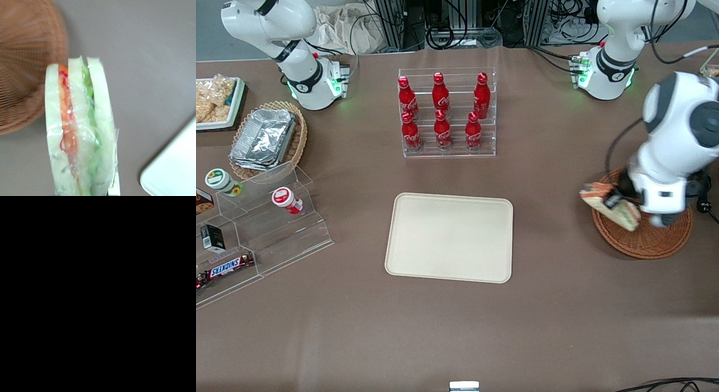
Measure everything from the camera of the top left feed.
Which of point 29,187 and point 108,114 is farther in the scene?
point 29,187

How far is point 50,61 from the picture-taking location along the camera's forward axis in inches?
14.89

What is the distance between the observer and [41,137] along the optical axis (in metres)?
0.427

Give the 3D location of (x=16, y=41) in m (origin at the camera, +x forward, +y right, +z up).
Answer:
(0.376, -0.140, 0.097)

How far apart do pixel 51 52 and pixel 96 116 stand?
268 mm

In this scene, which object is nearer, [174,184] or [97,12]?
[97,12]

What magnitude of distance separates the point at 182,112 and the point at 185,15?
0.604 ft

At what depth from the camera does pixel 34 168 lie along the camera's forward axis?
0.440 m

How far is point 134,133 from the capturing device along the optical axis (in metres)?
0.420

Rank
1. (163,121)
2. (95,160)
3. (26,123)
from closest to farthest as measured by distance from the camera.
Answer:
(95,160)
(26,123)
(163,121)

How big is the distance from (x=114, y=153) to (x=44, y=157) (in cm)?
33.3

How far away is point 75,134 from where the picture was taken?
5.10 inches

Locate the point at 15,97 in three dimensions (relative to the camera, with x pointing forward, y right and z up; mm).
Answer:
(391, -149, 1)

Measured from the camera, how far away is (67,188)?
120 millimetres

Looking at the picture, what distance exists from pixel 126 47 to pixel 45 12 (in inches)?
5.94

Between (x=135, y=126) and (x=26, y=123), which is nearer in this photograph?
(x=26, y=123)

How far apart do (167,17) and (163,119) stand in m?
0.194

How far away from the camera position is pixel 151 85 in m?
0.402

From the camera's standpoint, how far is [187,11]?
1.232 feet

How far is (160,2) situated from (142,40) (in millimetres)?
72

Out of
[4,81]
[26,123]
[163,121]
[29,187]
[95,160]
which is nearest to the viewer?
[95,160]

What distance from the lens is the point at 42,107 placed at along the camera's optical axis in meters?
0.355

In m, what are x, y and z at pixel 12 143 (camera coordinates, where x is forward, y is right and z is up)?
(0.431, -0.170, -0.091)
